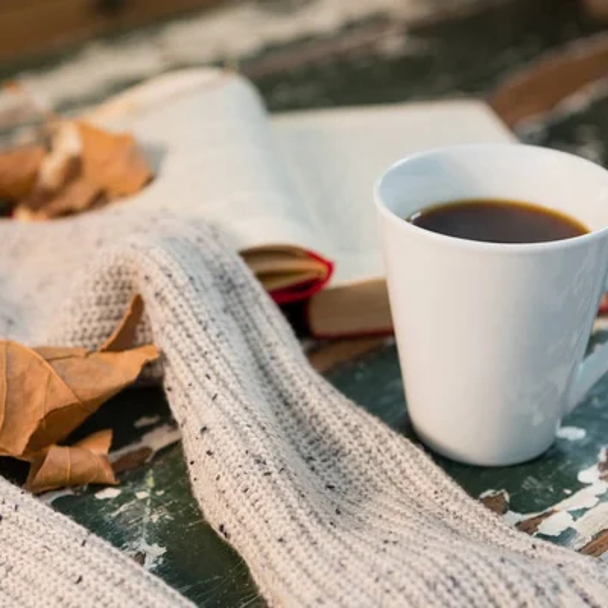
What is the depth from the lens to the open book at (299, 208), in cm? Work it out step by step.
Edges: (91, 120), (502, 122)
Real span parallel to the image plane: about 26.6 cm
Apparent span = sqrt((502 - 91)^2 + (122 - 120)^2) = 411 px
Focal length: about 930 px
Depth = focal length * real span / apparent span = 930 * 26.6 / 411 = 60.2 cm
